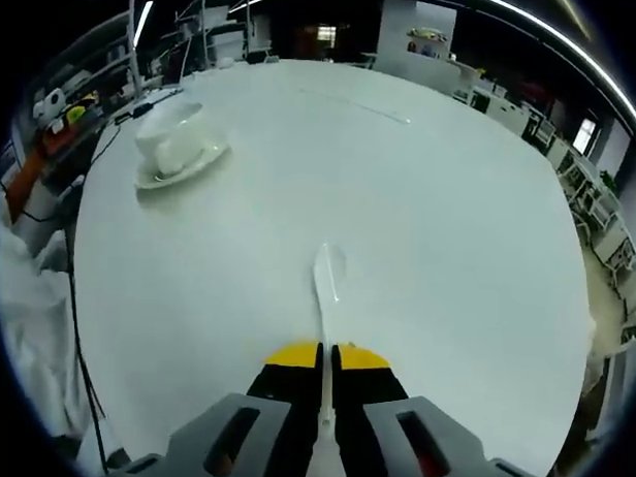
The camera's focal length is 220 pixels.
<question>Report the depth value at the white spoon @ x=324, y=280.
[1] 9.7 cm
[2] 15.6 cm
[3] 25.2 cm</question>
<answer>2</answer>
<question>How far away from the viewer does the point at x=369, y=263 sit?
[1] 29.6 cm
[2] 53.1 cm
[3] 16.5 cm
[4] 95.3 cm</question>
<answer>3</answer>
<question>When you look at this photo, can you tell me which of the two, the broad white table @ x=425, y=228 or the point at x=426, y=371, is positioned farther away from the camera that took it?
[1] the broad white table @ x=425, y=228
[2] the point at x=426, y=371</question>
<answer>1</answer>
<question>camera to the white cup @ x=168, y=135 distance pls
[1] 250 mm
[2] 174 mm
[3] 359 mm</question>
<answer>2</answer>
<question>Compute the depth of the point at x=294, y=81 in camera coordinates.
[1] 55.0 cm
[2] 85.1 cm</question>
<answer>1</answer>
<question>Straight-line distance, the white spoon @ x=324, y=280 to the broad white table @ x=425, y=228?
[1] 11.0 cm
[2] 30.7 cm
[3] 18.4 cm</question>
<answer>1</answer>
